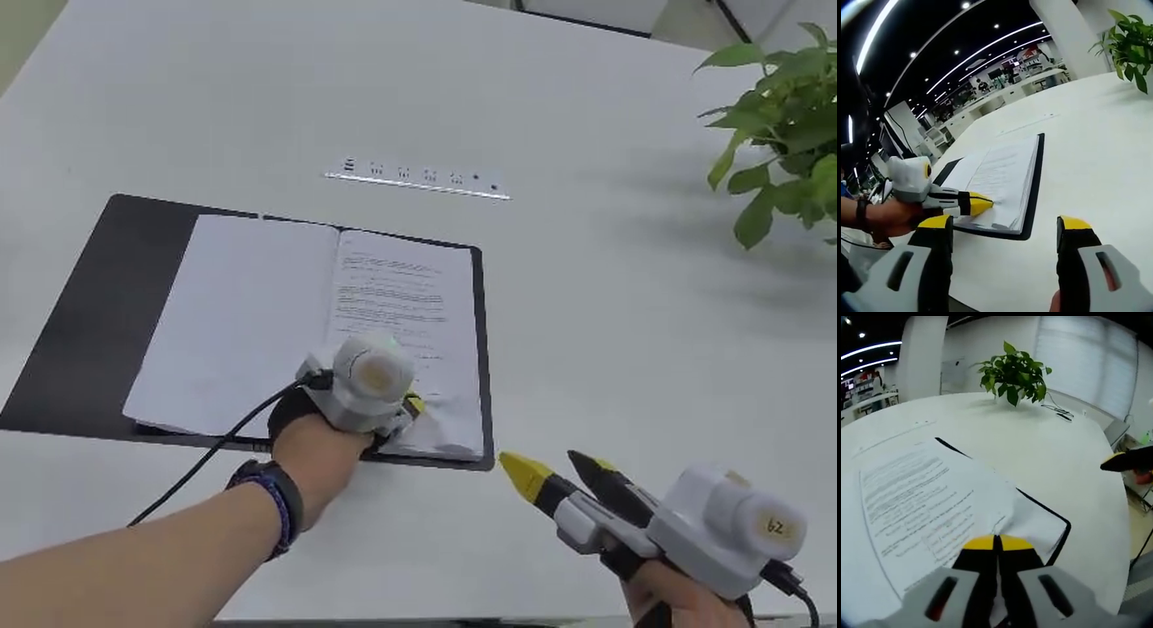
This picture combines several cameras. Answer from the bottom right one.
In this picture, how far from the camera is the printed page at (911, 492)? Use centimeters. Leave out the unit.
15
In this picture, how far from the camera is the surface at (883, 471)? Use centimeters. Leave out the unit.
17
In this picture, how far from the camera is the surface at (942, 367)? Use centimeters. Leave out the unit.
252
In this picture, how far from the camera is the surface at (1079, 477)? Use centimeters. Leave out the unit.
25
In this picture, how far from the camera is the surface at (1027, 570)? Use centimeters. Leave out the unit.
6
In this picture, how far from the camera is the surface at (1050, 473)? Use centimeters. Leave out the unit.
24
